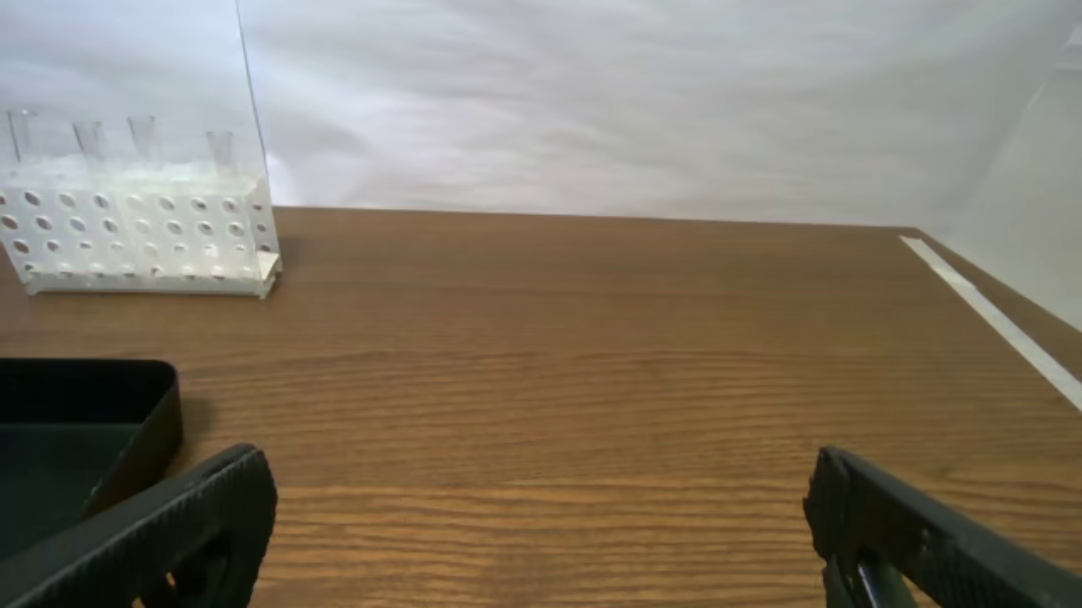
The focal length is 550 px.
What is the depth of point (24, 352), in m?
0.366
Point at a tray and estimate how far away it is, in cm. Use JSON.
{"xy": [92, 428], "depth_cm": 31.3}
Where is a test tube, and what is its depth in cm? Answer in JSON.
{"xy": [220, 137], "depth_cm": 54.4}
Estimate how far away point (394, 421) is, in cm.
34.1
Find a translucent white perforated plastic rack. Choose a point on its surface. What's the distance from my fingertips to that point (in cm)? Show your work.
Where the fingertips would meet: at (543, 473), depth ≈ 9.8 cm
Translucent white perforated plastic rack: at (122, 230), depth ≈ 40.5 cm
Forward = object depth − fingertip depth = 40.5 − 9.8 = 30.7 cm
Right of the fingertips ≈ -31.0 cm
Down from the fingertips ≈ -8.8 cm
Distance = √(forward² + right² + down²) = √(30.7² + (-31.0)² + (-8.8)²) = 44.5 cm
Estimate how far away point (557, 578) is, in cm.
26.2
